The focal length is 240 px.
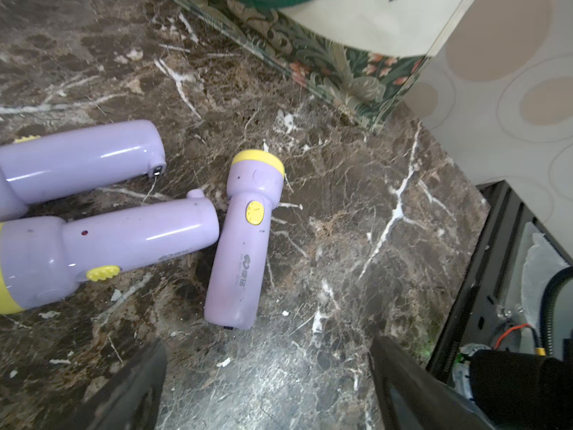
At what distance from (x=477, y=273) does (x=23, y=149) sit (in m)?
0.441

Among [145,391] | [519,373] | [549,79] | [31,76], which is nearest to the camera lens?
[145,391]

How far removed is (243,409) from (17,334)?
0.145 m

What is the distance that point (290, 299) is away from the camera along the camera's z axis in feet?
0.670

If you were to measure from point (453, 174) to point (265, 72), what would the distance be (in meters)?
0.297

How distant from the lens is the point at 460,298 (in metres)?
0.290

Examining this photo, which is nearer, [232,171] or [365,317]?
[232,171]

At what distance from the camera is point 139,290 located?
0.160 meters

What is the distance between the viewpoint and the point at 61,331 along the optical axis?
0.136 metres

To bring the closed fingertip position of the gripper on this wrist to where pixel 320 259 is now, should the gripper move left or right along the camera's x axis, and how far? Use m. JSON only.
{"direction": "right", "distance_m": 0.038}

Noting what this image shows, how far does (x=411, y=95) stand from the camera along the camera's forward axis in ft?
1.446

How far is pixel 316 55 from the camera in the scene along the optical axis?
0.868 ft

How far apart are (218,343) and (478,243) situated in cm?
35.0

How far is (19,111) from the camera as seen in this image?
0.162m

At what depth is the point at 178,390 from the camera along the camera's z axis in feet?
0.498

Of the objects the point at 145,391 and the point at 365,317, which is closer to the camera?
the point at 145,391

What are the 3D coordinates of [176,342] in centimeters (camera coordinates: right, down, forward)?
(-7.6, 8.2, 16.0)

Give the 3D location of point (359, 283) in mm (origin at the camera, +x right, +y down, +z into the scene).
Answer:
(69, 62, 238)

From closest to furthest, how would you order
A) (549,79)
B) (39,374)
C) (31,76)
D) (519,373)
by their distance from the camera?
(39,374) < (31,76) < (519,373) < (549,79)

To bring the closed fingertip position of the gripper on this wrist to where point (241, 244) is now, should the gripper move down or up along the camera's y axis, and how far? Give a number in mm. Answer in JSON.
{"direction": "up", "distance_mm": 32}

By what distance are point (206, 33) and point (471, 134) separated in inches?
16.77

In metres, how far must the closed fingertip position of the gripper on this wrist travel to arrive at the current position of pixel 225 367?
0.096

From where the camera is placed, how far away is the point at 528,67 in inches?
13.50

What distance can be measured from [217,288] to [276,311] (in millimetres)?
63

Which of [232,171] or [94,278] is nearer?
[94,278]

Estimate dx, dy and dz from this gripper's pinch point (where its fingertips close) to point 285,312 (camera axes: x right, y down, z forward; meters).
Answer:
(0.006, 0.025, 0.104)

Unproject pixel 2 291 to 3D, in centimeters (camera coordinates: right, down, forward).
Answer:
(-13.4, 3.4, 10.3)
